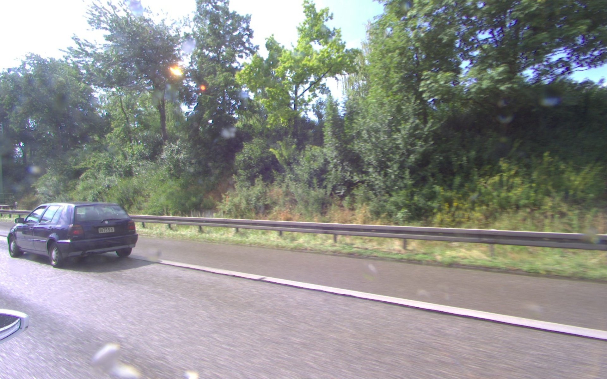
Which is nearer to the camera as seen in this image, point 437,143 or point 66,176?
point 437,143

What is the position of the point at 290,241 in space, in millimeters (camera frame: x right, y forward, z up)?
(-406, 9570, -1378)

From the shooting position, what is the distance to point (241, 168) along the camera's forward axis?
17.4 meters

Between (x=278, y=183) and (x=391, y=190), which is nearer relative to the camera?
(x=391, y=190)

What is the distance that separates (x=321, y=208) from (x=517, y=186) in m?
7.00

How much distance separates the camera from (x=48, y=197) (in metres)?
28.0

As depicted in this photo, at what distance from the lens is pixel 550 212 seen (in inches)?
370

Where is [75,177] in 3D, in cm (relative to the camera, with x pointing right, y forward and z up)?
(-2130, 2896, 165)

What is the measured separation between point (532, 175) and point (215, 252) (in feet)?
36.1

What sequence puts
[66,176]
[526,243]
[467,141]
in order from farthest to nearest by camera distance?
[66,176], [467,141], [526,243]

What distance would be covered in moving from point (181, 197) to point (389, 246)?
13.4 m

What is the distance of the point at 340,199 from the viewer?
13.9 meters

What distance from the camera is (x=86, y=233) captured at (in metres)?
6.70

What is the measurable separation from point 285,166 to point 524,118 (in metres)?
10.4

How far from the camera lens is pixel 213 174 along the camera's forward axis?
20220mm

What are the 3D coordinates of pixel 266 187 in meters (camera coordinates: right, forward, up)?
(-1.89, 15.66, 0.38)

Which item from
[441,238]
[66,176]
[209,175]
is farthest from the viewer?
[66,176]

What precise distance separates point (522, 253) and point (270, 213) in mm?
9694

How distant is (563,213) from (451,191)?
323cm

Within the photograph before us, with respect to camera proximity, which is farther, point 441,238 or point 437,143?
point 437,143

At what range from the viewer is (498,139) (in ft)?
37.3

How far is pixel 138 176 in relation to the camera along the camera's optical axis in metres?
24.3

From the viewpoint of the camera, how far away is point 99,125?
43855 mm
